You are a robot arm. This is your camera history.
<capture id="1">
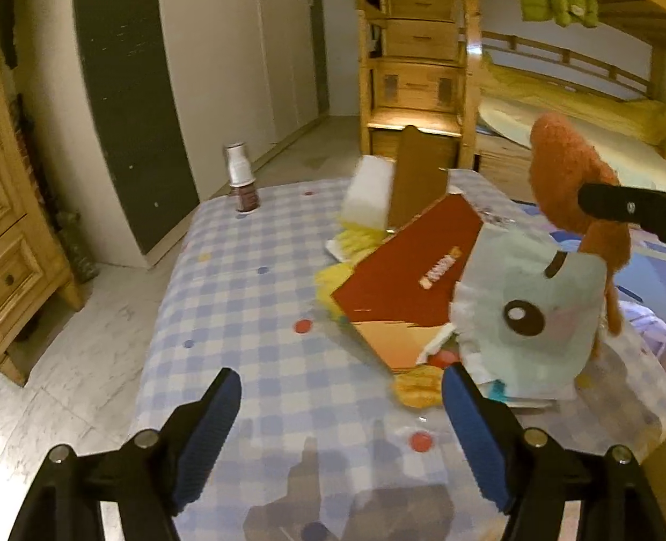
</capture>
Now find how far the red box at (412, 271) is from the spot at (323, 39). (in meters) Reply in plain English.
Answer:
Straight line: 2.738 m.
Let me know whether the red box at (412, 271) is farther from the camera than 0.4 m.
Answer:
no
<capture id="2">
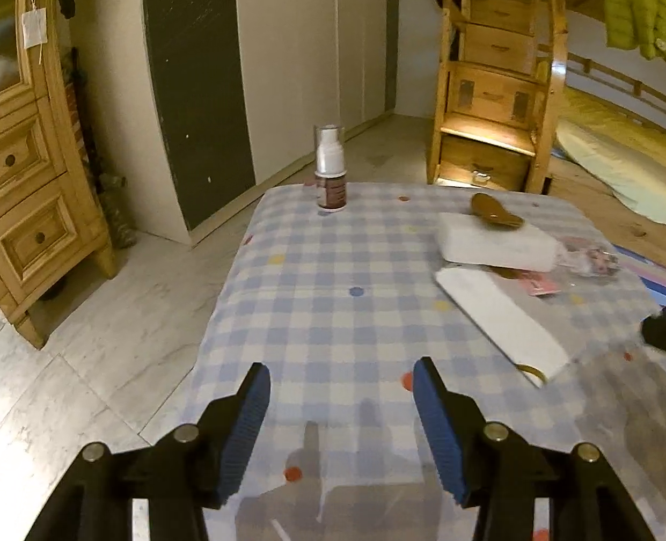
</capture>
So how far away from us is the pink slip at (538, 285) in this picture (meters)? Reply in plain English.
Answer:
Maybe 0.249 m.
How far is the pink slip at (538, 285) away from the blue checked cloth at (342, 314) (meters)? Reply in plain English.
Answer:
Somewhere around 0.174 m.
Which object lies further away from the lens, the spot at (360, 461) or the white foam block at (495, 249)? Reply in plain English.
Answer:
The white foam block at (495, 249) is the more distant one.
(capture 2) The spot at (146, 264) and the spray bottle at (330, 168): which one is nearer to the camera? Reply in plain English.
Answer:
Going with the spray bottle at (330, 168).
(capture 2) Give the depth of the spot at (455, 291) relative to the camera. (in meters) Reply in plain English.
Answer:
Somewhere near 0.251 m.
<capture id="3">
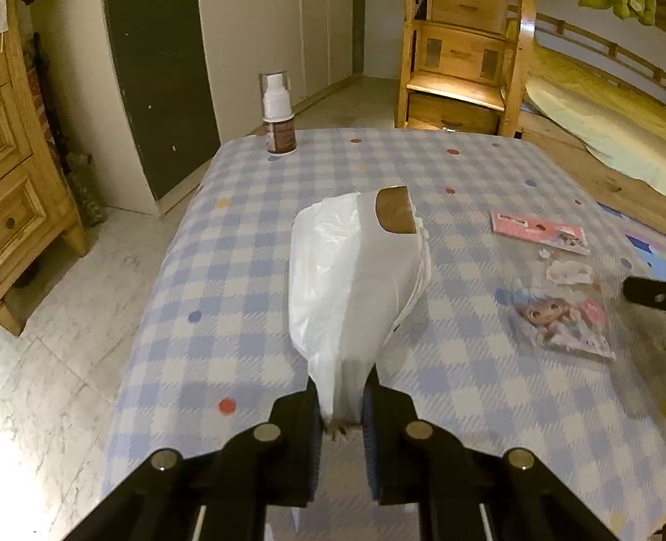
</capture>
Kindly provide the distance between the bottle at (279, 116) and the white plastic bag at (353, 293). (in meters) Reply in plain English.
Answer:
The distance is about 0.270 m.
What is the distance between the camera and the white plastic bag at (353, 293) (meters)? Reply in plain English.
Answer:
I'd say 0.116 m.
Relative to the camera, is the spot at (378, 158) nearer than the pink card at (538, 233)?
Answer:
no
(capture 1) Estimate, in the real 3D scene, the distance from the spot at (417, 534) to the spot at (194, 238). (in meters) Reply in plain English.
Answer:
They're about 0.396 m apart.
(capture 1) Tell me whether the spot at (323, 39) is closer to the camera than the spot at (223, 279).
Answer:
no
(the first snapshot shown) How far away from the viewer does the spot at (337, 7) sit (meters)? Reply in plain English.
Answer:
2.053 m, roughly.
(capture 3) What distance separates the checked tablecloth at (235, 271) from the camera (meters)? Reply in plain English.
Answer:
It's roughly 0.218 m from the lens.
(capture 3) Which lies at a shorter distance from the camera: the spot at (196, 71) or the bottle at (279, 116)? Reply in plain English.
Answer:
Pretty sure it's the bottle at (279, 116).
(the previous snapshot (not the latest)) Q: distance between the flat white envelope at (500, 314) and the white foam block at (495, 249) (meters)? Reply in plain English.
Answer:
Just about 0.052 m.
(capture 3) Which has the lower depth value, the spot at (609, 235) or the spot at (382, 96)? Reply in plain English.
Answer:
Going with the spot at (609, 235).
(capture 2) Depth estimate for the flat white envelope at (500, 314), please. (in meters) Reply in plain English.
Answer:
Around 0.231 m.
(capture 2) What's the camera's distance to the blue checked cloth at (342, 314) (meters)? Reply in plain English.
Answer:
Its depth is about 0.239 m.
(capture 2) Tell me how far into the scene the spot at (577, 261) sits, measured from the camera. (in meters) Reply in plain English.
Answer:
That's 0.269 m.
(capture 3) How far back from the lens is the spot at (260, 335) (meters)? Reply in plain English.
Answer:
It's 0.180 m away.
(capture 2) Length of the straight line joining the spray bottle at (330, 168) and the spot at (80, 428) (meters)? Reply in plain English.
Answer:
approx 0.797 m
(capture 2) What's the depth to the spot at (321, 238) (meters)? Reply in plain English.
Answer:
The camera is 0.321 m from the spot at (321, 238).
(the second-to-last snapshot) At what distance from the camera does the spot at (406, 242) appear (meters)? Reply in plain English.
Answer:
Maybe 0.310 m.
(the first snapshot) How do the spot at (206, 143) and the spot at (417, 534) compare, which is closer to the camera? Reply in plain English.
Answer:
Pretty sure it's the spot at (417, 534).
